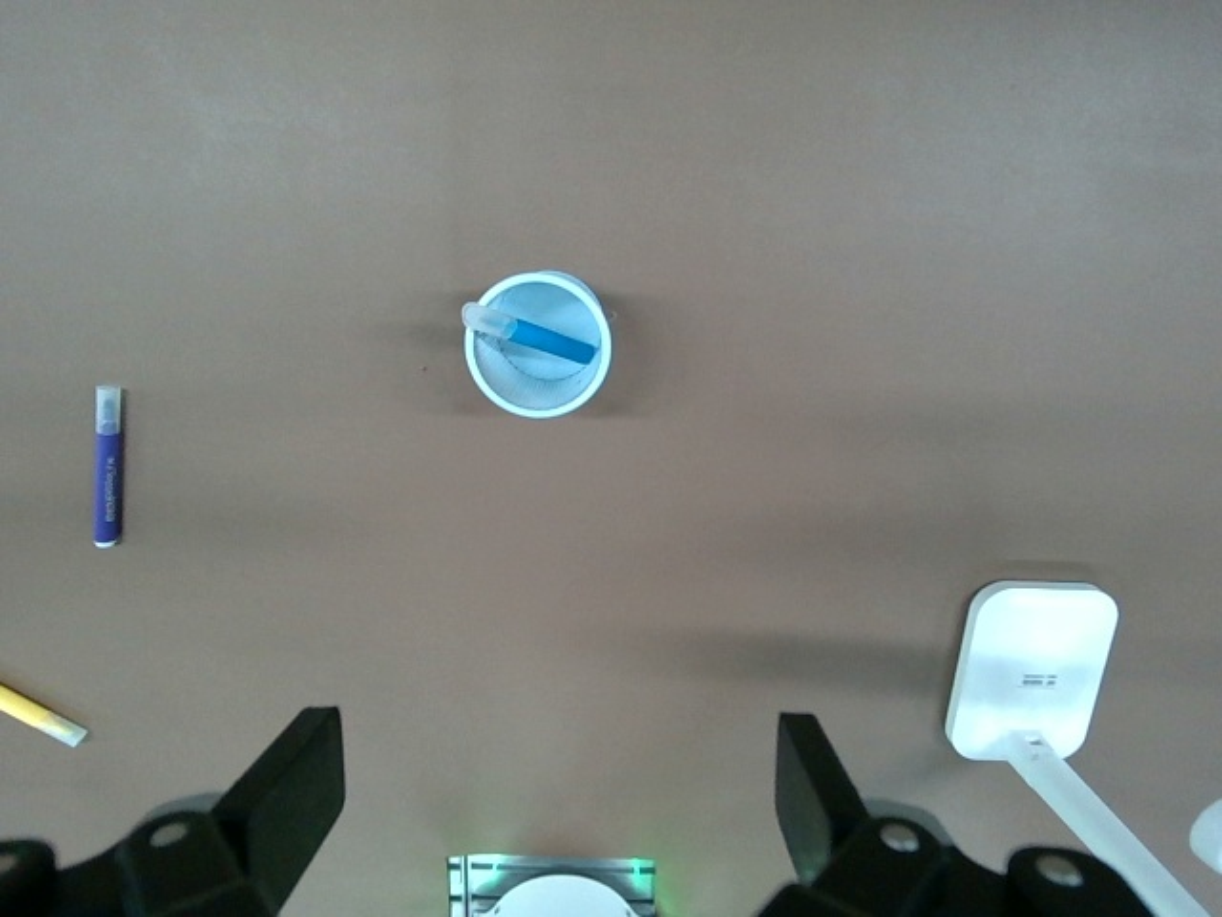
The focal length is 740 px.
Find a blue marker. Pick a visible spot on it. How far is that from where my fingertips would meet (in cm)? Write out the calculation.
Where the fingertips would meet: pixel (566, 730), depth ≈ 16.4 cm
Blue marker: pixel (107, 472), depth ≈ 56.9 cm
Forward = object depth − fingertip depth = 56.9 − 16.4 = 40.5 cm
Right of the fingertips ≈ -38.3 cm
Down from the fingertips ≈ -5.1 cm
Straight-line distance = √(forward² + right² + down²) = √(40.5² + (-38.3)² + (-5.1)²) = 56.0 cm
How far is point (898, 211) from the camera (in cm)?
52.7
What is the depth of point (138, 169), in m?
0.515
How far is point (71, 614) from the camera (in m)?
0.615
